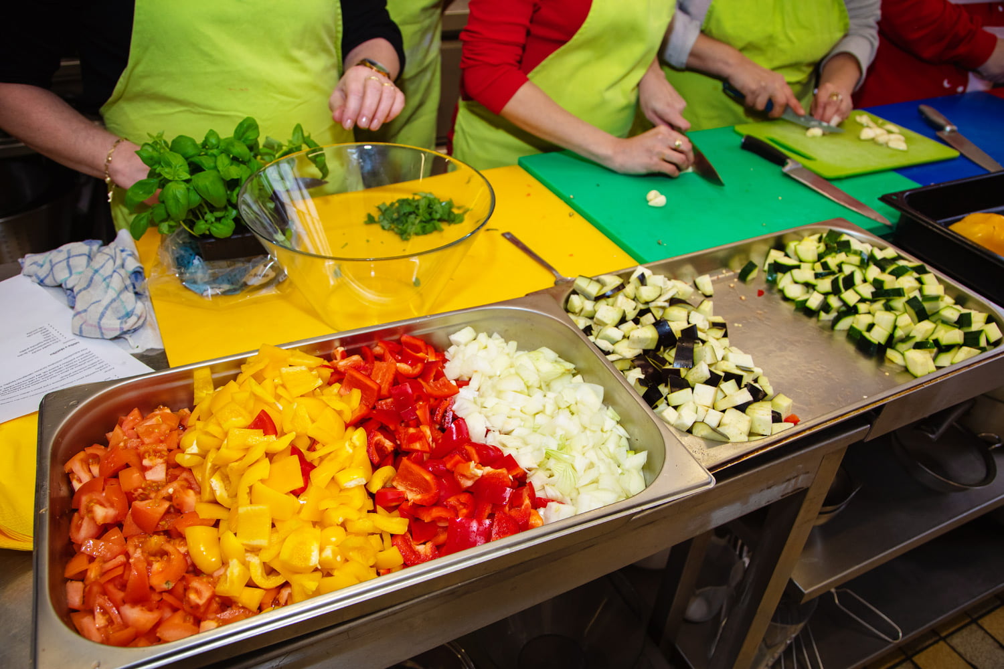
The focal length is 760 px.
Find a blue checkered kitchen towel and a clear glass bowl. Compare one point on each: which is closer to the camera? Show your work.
Blue checkered kitchen towel: at (94, 285), depth ~ 73.5 cm
Clear glass bowl: at (355, 245), depth ~ 83.2 cm
Comparison: 73.5 < 83.2
Answer: blue checkered kitchen towel
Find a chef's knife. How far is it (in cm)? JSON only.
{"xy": [810, 178], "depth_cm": 105.0}
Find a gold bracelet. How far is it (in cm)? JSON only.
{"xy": [110, 164], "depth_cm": 80.6}
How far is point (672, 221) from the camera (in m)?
0.96
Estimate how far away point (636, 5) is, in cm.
106.3
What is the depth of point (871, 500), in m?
0.96
